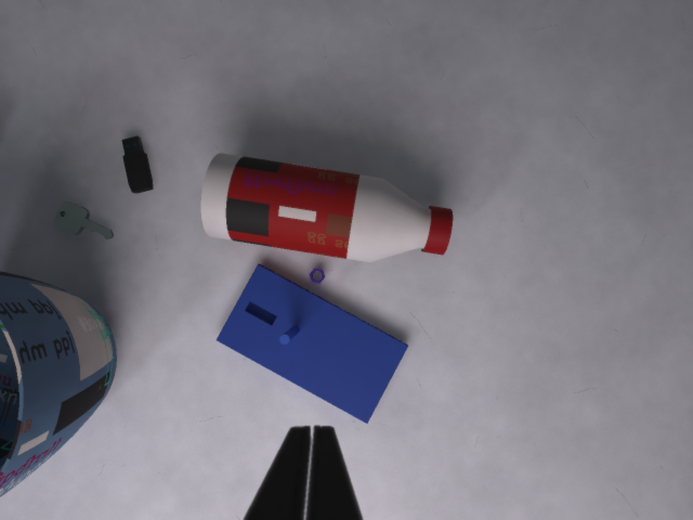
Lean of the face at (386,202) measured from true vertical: 59 deg
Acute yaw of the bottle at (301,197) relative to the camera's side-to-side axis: 9 deg
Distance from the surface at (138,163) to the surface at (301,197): 13.4 cm
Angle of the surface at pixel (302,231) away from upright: 52 deg
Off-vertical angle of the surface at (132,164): 90 deg
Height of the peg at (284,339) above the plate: 4.7 cm
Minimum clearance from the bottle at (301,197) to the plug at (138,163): 5.6 cm
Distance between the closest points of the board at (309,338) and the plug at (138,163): 9.4 cm
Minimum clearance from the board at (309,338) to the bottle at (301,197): 1.7 cm
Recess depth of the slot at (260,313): 0.6 cm
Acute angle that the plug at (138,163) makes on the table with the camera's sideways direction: 77 deg
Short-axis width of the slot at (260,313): 0.7 cm
